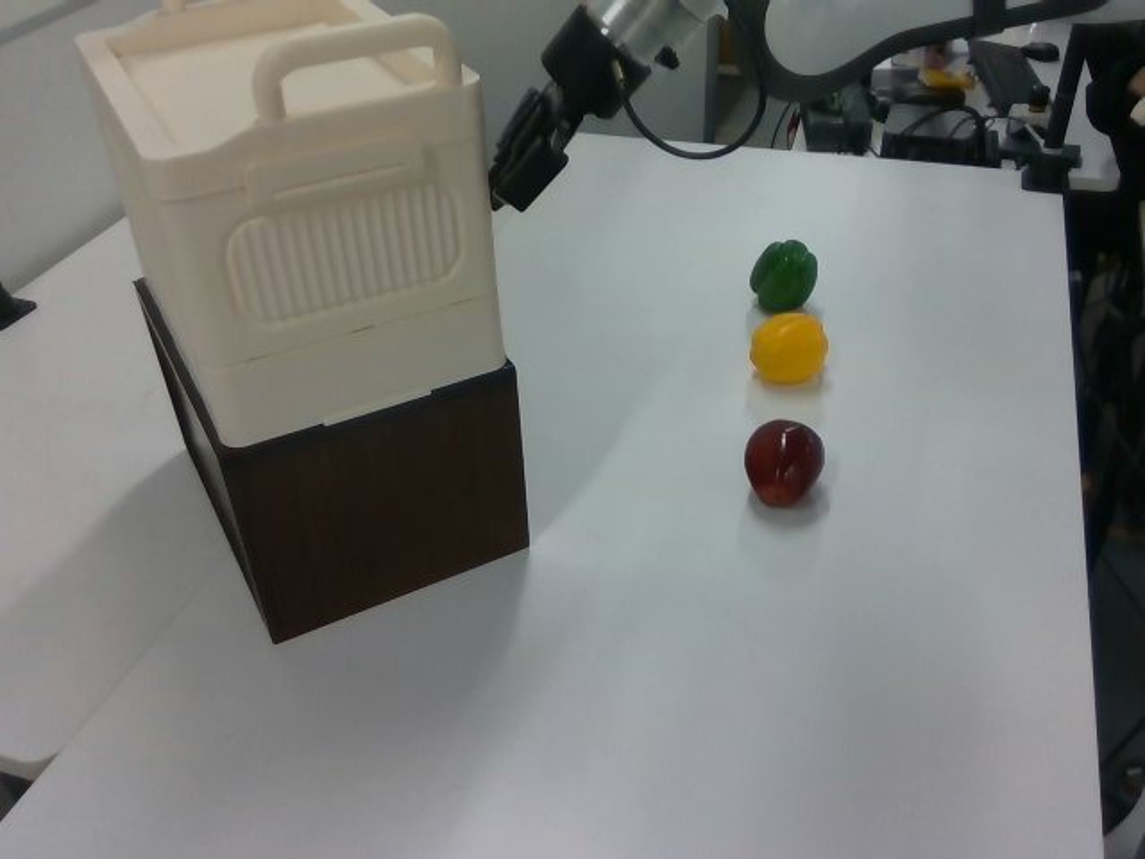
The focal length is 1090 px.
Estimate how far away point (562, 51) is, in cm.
83.2
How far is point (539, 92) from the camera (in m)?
0.878
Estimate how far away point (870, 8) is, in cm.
70.8
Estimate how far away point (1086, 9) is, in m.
0.734
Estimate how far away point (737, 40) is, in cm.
73.9
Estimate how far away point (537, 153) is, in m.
0.833
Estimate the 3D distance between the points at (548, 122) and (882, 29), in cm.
25.8
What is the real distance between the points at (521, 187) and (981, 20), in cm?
35.5
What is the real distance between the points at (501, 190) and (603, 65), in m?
0.135
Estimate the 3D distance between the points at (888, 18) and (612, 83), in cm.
21.2
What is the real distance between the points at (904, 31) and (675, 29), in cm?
17.1
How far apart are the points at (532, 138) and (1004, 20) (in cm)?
35.1
